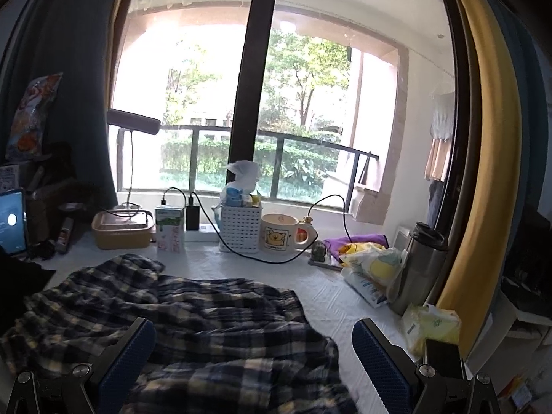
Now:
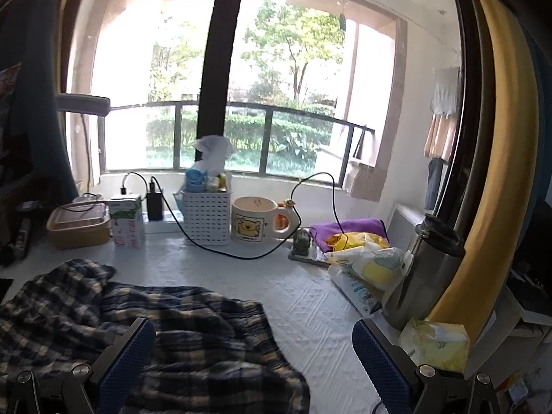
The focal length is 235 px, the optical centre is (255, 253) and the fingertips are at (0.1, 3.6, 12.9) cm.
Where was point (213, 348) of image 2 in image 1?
[260, 320]
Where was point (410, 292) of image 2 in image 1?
[408, 282]
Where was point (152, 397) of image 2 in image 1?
[216, 352]
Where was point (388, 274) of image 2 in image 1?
[390, 269]
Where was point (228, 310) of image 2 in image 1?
[269, 293]
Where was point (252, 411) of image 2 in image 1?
[297, 357]
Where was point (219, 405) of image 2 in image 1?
[273, 354]
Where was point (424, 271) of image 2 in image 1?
[418, 264]
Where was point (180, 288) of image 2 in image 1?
[225, 280]
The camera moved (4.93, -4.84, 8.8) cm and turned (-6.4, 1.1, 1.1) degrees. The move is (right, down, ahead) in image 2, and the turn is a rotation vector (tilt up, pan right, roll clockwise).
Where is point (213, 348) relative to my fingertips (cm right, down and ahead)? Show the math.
Match in image 1: (260, 320)
Lens distortion: too large to triangulate
Estimated depth: about 23.7 cm
Right of the camera: about -4.5 cm
Down from the camera: about 10.3 cm
From the fingertips = (right, down, depth) - fingertips = (-4.5, 10.3, 23.7) - (0.1, 3.6, 12.9) = (-4.6, 6.7, 10.8) cm
Is that point where the fingertips would close? no
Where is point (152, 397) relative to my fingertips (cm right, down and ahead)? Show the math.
Match in image 1: (216, 352)
Lens distortion: too large to triangulate
Estimated depth: about 17.3 cm
Right of the camera: about -9.6 cm
Down from the camera: about 13.4 cm
From the fingertips = (right, down, depth) - fingertips = (-9.6, 13.4, 17.3) - (0.1, 3.6, 12.9) = (-9.7, 9.8, 4.4) cm
Is that point where the fingertips would close? no
